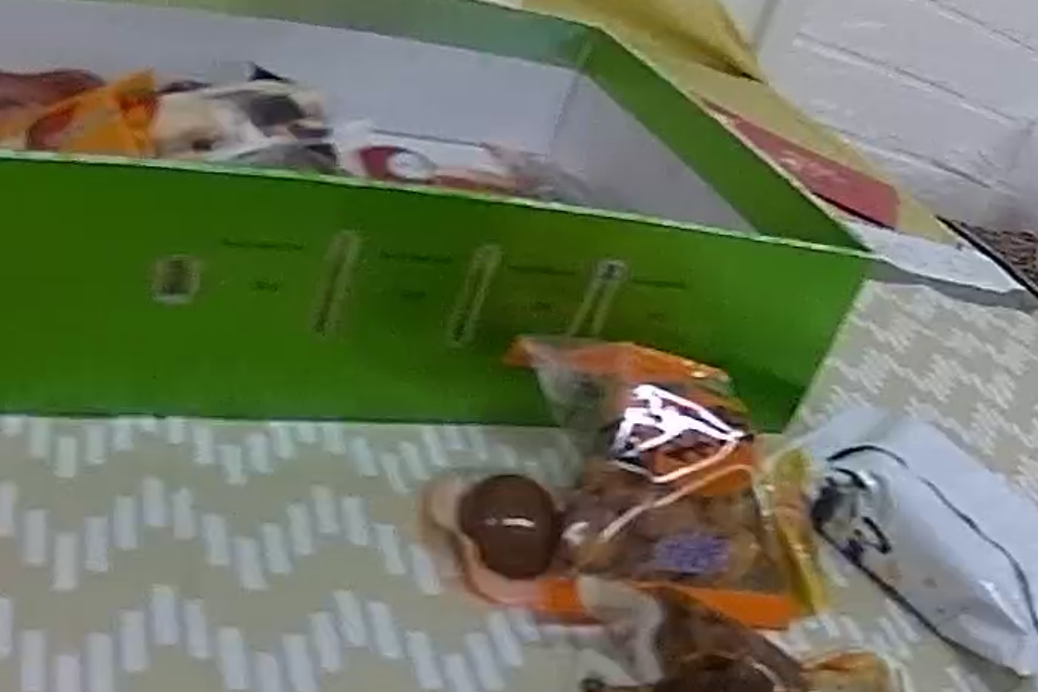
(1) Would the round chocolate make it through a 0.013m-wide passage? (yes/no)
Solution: No
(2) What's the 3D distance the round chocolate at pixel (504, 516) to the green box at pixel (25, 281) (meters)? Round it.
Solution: 0.12
